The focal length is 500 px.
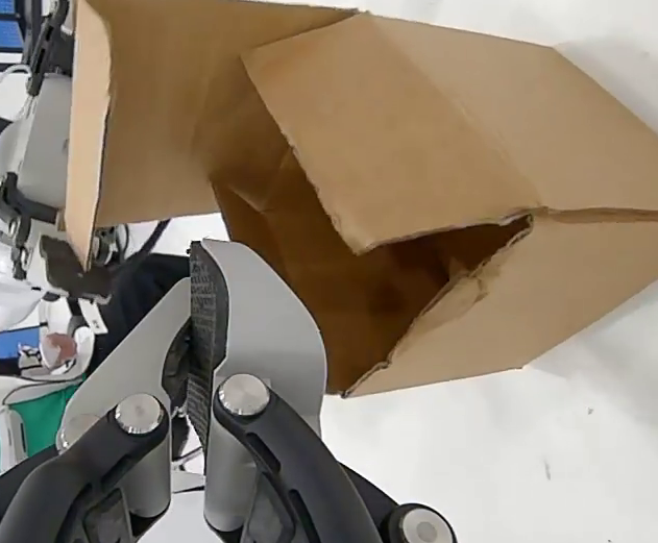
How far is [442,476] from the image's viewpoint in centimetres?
24.9

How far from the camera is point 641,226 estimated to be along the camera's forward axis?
0.13m

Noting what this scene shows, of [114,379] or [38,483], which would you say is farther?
[114,379]

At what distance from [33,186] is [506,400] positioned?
206 millimetres

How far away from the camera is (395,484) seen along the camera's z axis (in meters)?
0.28

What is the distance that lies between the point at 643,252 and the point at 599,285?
13mm

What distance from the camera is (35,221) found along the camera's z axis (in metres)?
0.18

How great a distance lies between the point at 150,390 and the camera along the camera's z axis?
3.42 inches

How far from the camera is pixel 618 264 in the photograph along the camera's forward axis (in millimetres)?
145

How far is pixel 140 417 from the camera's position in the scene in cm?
7.5

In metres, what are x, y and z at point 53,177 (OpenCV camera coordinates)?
(-0.109, -0.036, 0.180)

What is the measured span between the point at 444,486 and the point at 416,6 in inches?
8.56

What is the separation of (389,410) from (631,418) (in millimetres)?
118

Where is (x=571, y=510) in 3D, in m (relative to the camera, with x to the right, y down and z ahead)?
(0.086, 0.087, 0.201)

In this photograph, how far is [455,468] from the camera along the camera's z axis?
243 mm

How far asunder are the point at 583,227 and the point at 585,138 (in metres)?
0.04

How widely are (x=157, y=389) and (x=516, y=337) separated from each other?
11.5cm

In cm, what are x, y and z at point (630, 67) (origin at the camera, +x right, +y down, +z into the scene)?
(9.0, -6.1, 17.1)

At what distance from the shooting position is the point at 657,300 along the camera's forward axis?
17.3cm
